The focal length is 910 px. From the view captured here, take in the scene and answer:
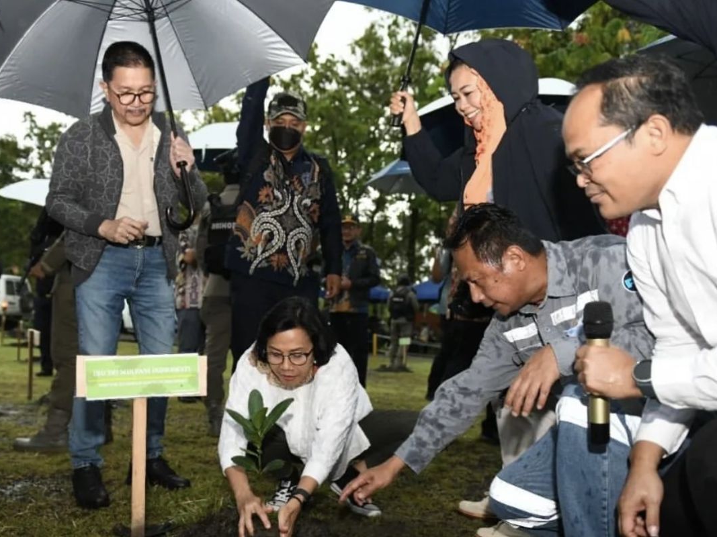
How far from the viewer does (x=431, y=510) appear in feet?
13.6

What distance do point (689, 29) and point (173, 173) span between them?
233cm

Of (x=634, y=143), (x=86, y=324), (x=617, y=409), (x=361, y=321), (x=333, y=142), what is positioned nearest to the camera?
(x=634, y=143)

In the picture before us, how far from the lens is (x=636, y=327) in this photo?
9.53ft

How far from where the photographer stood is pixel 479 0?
4452 mm

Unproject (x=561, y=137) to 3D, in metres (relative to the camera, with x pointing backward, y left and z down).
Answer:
(-3.55, -0.79, -0.51)

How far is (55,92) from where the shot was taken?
4403 mm

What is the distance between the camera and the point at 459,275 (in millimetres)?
3354

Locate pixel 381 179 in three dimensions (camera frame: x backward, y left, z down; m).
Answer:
(-10.22, -0.26, -1.00)

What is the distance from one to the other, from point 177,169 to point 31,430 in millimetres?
2906

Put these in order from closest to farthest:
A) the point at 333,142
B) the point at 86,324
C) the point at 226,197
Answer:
the point at 86,324 < the point at 226,197 < the point at 333,142

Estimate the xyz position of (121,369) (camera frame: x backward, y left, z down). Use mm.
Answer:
(-3074, 793, 339)

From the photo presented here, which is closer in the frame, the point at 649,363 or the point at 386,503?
the point at 649,363

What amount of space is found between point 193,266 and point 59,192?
12.4 ft

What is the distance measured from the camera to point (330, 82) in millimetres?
25906

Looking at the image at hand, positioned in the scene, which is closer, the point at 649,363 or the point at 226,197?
the point at 649,363

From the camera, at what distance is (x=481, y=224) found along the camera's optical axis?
2.99 m

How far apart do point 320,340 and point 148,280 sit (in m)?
0.95

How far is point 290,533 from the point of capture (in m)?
3.14

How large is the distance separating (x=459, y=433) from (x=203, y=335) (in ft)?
21.1

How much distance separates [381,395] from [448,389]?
20.7ft

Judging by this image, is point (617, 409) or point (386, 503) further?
point (386, 503)

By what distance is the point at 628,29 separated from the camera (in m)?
14.4
